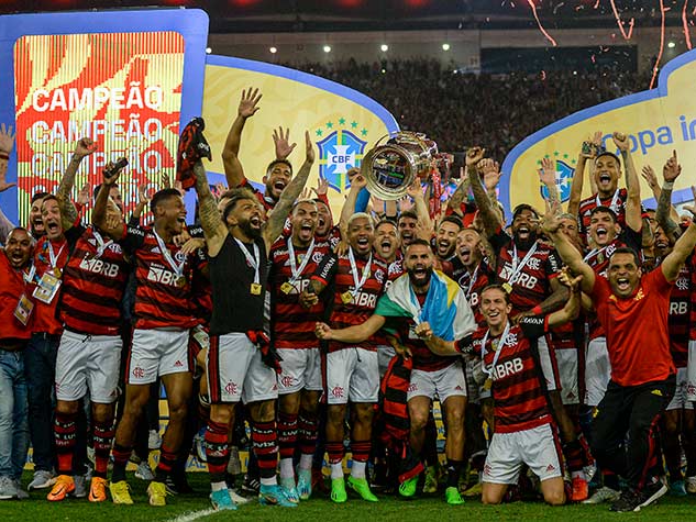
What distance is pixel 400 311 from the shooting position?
26.9 feet

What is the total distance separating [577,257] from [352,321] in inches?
73.3

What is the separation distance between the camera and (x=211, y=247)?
7351 mm

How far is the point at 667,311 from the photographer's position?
299 inches

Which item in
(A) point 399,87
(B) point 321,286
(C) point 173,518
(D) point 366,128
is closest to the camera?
(C) point 173,518

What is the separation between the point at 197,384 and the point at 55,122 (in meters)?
6.58

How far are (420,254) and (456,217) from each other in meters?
1.27

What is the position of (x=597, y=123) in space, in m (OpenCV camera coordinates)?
(3.34, -1.84, 14.04)

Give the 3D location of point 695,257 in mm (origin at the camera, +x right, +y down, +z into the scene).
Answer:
(2706, -26, 8150)

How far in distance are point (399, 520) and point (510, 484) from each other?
51.1 inches

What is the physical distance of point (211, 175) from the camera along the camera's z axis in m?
14.2

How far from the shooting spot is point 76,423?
317 inches

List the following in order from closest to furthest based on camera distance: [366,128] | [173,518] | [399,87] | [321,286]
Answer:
[173,518], [321,286], [366,128], [399,87]

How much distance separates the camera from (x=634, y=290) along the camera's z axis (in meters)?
7.43

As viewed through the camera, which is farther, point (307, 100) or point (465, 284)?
point (307, 100)

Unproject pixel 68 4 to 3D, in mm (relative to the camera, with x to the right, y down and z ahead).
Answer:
(-8482, -7789, 32609)

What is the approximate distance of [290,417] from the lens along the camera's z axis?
318 inches

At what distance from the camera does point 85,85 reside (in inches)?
558

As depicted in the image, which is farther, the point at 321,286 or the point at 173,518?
the point at 321,286

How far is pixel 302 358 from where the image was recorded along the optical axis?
808 centimetres

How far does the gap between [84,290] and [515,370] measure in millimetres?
3238

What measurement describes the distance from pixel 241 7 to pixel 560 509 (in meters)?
28.5

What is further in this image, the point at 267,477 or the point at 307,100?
the point at 307,100
